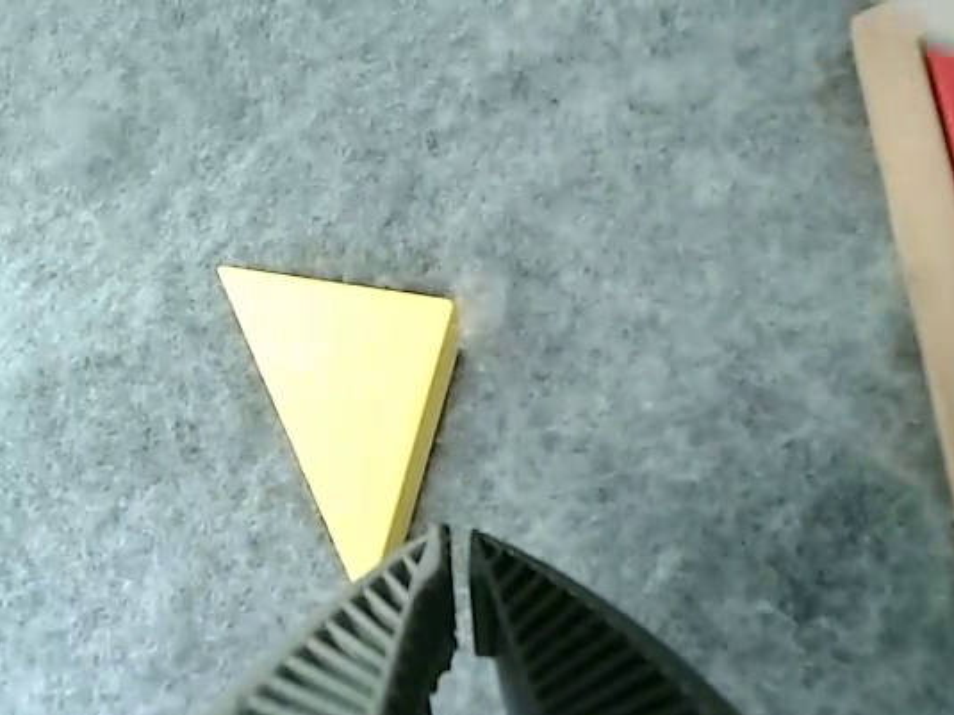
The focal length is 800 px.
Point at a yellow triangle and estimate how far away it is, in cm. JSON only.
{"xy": [348, 384], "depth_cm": 17.8}
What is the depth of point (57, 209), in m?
0.240
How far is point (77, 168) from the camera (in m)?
0.240
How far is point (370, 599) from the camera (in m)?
0.105
